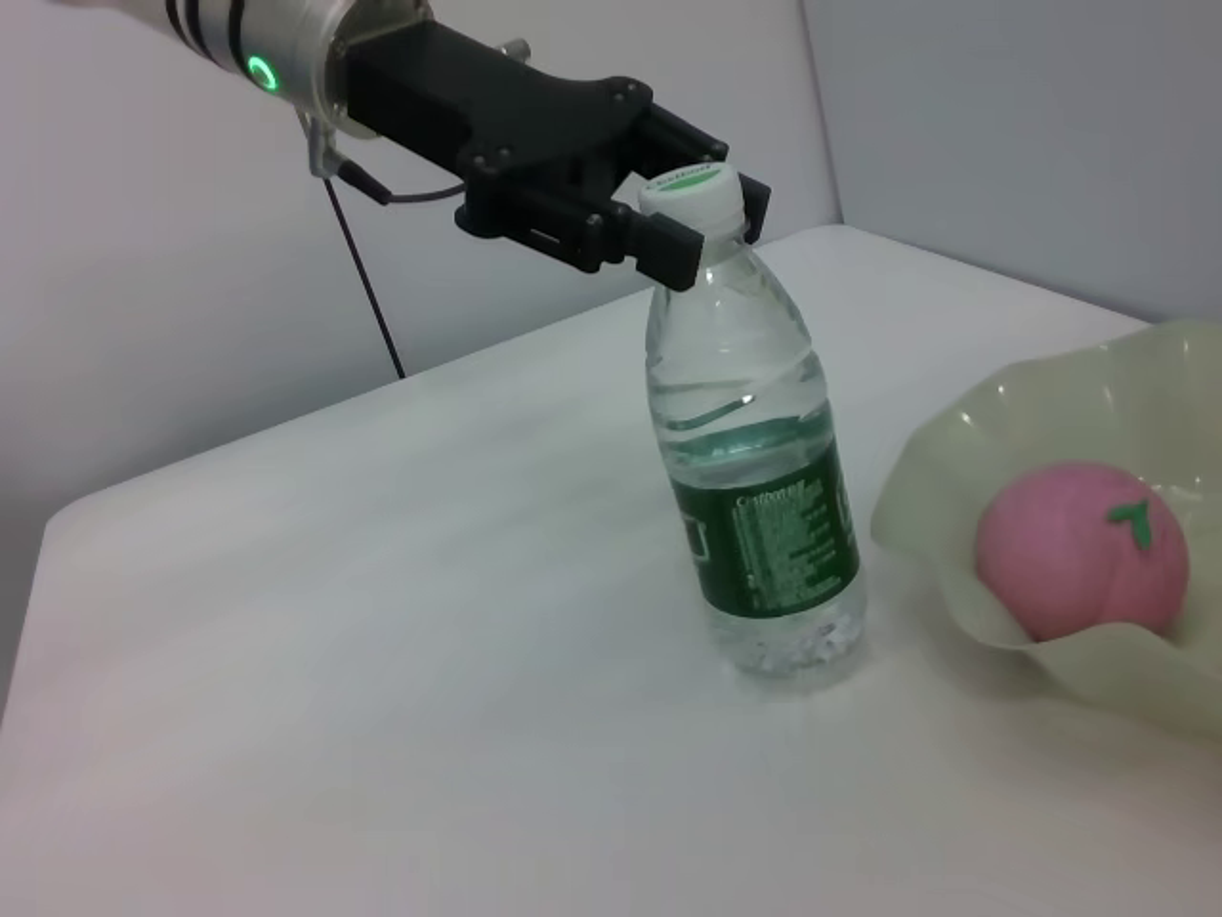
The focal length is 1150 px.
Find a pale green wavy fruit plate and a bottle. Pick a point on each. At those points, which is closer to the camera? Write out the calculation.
Pale green wavy fruit plate: at (1131, 402), depth ≈ 46.1 cm
Bottle: at (739, 409), depth ≈ 37.8 cm
Depths: 37.8 < 46.1
Answer: bottle
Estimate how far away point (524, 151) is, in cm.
36.1
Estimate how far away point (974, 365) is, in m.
0.615
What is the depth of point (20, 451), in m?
0.785
